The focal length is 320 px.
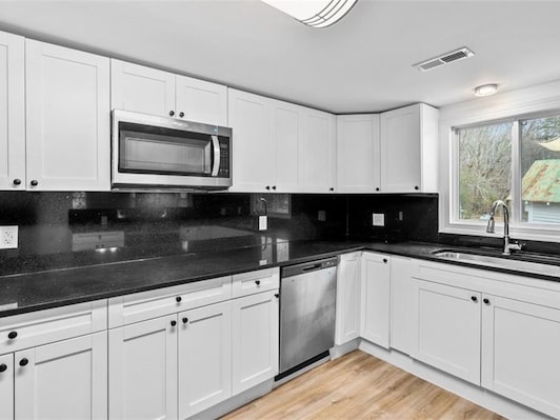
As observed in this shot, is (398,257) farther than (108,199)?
Yes

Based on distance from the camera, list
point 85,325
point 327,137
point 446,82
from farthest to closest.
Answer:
point 327,137
point 446,82
point 85,325

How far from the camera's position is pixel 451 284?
2.32 metres

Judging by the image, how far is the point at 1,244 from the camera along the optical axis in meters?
1.69

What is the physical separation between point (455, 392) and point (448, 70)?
223 centimetres

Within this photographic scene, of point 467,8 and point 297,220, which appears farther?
point 297,220

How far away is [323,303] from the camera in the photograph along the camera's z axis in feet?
8.38

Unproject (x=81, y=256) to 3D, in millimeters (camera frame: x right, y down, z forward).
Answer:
(-1270, 296, 1942)

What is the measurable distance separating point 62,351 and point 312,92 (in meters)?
2.36

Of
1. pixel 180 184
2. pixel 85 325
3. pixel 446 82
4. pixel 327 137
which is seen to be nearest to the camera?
pixel 85 325

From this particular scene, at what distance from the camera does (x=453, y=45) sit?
1.83 metres

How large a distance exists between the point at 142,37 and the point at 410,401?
111 inches

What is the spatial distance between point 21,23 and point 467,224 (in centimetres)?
341

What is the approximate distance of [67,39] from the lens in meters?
1.65

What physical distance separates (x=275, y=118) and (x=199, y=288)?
1.56 meters

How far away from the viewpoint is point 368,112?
10.4 feet

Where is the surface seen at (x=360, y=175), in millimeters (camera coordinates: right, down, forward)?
(795, -347, 3212)

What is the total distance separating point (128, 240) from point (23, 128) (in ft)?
2.96

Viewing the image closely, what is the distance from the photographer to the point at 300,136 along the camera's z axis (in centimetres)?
288

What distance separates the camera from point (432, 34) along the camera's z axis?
5.56 feet

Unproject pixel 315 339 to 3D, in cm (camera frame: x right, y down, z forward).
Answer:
(27, 102, 251)

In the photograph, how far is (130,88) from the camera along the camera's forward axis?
1872 millimetres
